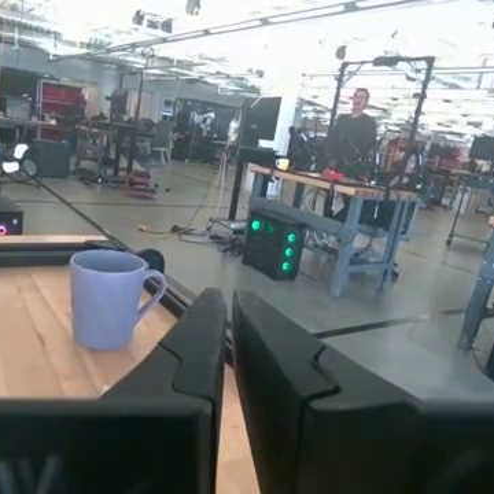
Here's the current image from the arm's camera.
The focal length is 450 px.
If the handle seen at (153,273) were knocked straight sideways toward the closer of the photo's left and right edges, which edge would it head for, left or right?
A. right B. left
=> B. left
Could the gripper sweep through the whole right half of the photo and hit the handle?
A. yes B. no
=> B. no
In the camera view, which side of the cup, right or left, faces away from the gripper?
A. left B. right
=> A. left
Is the cup more or less of a hazard to an arm working on the right side of the view than to one on the left?
A. more B. less
=> B. less
